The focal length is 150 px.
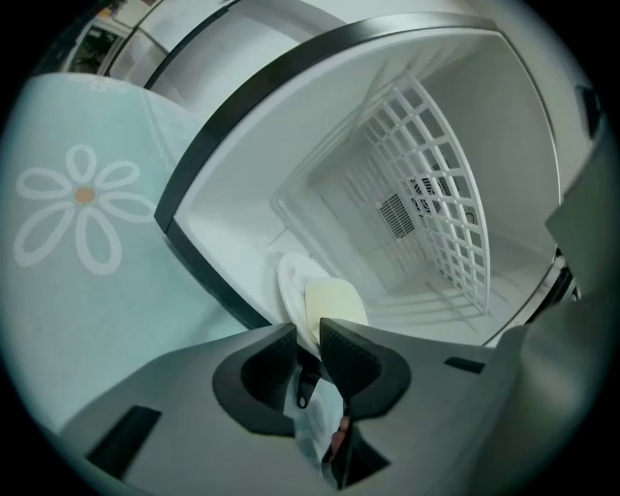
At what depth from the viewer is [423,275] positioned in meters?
0.28

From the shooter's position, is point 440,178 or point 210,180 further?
point 440,178

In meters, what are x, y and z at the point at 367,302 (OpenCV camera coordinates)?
(0.135, 0.130, 0.324)

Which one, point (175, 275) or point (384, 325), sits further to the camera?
point (384, 325)

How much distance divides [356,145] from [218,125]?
0.746 ft

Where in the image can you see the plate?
(292,287)

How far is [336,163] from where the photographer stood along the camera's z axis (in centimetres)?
23.2

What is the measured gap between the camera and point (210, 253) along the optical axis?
94 mm

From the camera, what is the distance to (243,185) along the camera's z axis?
0.12 meters

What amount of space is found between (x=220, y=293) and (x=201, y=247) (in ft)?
0.13

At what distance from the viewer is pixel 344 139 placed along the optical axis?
184 millimetres

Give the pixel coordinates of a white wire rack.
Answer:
(437, 194)

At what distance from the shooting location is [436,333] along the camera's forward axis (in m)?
0.18

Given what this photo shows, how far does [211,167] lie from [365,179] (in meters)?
0.24

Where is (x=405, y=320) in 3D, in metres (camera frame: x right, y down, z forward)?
(0.192, 0.147, 0.251)

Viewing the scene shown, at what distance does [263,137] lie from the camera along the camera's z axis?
7.8 centimetres

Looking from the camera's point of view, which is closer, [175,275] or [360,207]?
[175,275]

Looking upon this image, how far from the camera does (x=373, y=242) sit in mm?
278

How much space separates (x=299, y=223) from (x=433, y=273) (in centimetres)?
31.7
